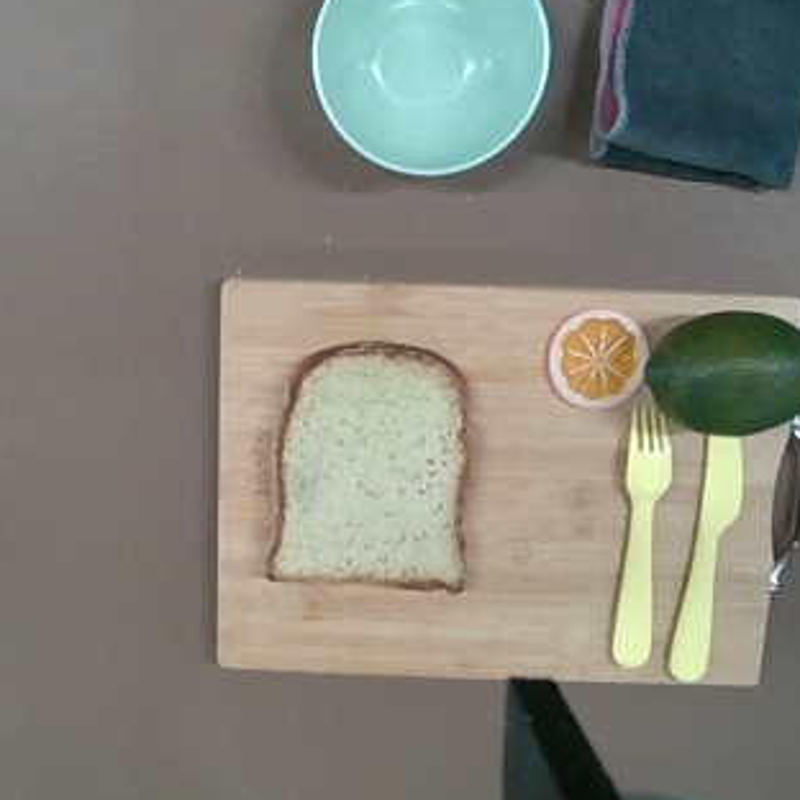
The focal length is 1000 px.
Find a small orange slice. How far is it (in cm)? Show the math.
Location: (598, 350)
Endpoints: (597, 308), (597, 408)
Apparent size = 408 - 308 = 100 px
True size: about 5.8 cm
Distance = focal length * true size / apparent size = 1000 * 5.8 / 100 = 58.0 cm
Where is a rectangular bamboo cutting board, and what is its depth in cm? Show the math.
Location: (547, 508)
Endpoints: (502, 678), (513, 289)
Apparent size = sqrt((513 - 502)^2 + (678 - 289)^2) = 389 px
True size: about 24.0 cm
Distance = focal length * true size / apparent size = 1000 * 24.0 / 389 = 61.7 cm
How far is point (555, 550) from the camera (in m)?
0.589
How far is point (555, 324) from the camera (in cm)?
56.4
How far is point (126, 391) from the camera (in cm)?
59.6
